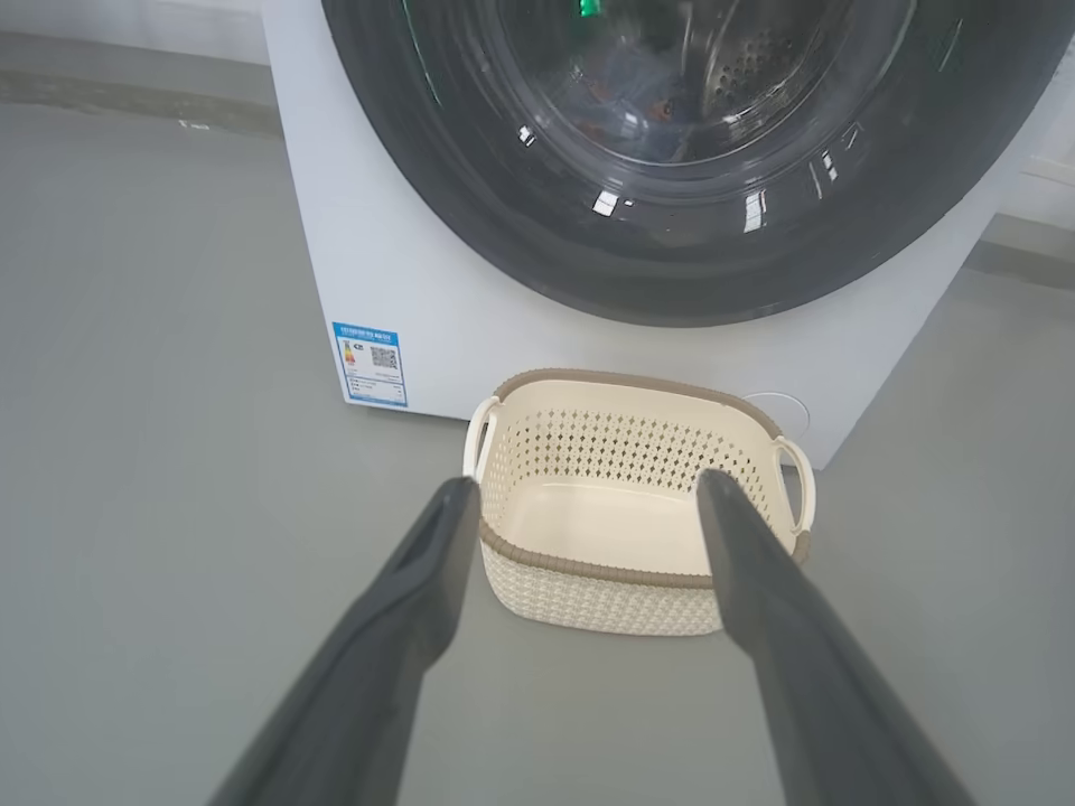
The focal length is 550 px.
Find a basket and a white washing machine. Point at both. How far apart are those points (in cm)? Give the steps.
Basket: pixel (591, 443), depth: about 59.3 cm
White washing machine: pixel (666, 188), depth: about 45.6 cm
Difference across the image: about 23.4 cm
Depth difference = 59.3 - 45.6 = 13.7 cm
Total distance = sqrt(difference across the image^2 + depth difference^2) = sqrt(23.4^2 + 13.7^2) = 27.1 cm
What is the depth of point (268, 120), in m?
1.090
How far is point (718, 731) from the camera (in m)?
0.439
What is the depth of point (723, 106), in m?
0.420
